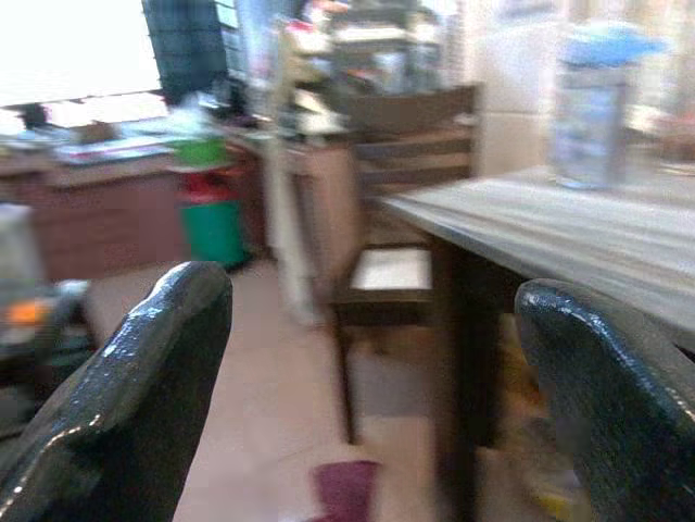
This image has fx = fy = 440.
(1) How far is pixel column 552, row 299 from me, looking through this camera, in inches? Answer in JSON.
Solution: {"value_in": 3.5}
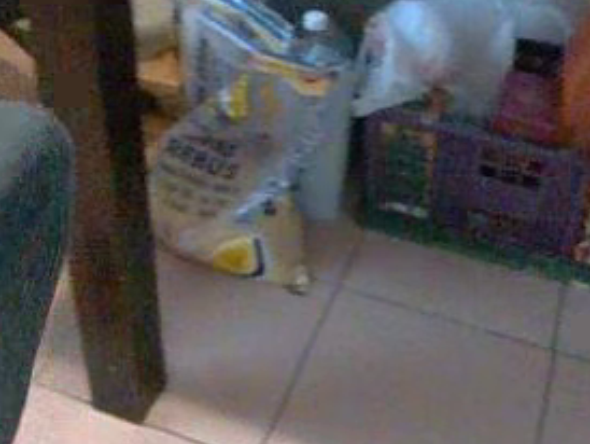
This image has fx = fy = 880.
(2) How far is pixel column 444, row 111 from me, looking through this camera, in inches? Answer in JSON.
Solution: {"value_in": 43.9}
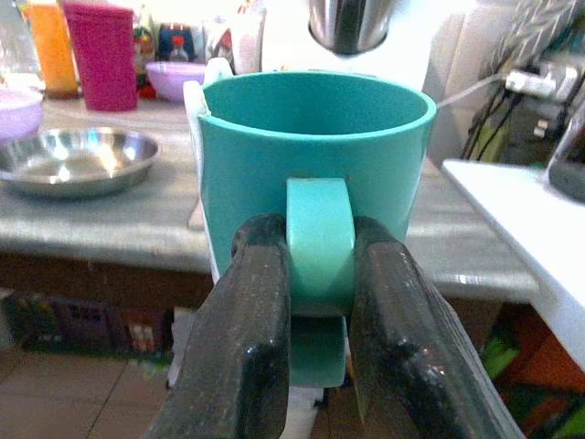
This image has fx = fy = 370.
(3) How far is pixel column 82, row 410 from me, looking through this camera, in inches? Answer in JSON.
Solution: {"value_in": 34.5}
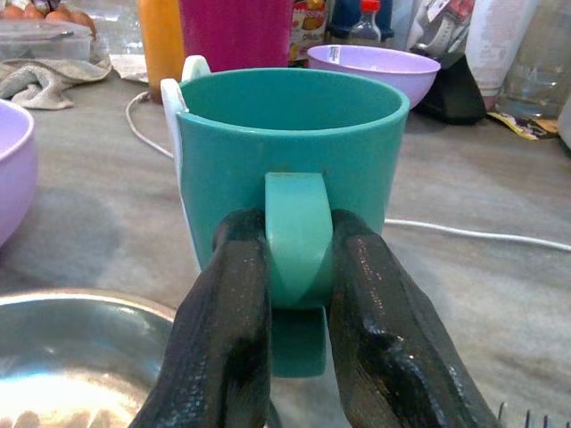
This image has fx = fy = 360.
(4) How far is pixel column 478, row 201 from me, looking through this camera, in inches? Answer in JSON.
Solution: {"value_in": 10.0}
